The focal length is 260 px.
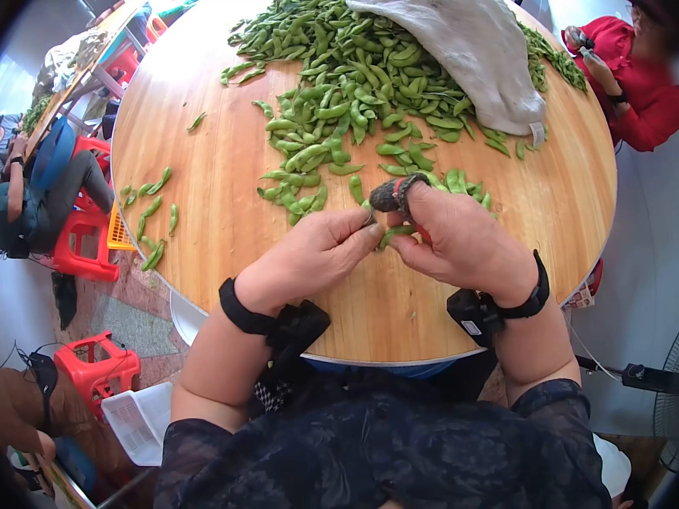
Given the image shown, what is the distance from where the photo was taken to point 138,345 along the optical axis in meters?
1.044

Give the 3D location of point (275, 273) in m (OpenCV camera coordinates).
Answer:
(-0.051, 0.015, 0.203)

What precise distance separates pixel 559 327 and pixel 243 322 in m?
0.319

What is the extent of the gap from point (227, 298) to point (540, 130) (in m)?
0.472

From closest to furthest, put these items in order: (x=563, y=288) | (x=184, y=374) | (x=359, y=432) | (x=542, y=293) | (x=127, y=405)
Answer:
(x=542, y=293)
(x=359, y=432)
(x=184, y=374)
(x=563, y=288)
(x=127, y=405)

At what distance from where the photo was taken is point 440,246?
179 mm

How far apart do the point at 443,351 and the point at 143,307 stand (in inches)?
56.33

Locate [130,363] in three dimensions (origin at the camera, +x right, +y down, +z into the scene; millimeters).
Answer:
(-1110, 568, 948)

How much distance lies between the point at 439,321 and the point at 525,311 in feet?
0.349

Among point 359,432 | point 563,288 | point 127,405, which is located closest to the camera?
point 359,432

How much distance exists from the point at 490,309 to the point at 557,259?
19.4 centimetres

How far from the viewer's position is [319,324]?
0.812 feet

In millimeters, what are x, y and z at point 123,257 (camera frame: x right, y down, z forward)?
(-1239, 14, 1109)

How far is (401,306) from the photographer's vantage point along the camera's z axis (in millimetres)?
280

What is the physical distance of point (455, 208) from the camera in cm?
17.3

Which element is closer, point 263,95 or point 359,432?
point 359,432

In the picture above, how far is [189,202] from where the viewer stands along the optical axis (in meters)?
0.306

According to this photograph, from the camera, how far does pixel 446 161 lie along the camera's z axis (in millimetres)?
299

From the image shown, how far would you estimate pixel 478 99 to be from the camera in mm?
258

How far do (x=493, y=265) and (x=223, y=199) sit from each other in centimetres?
30.6

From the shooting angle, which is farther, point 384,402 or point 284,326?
point 384,402

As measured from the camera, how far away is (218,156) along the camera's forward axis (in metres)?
0.313

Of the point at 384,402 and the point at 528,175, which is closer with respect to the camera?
the point at 384,402
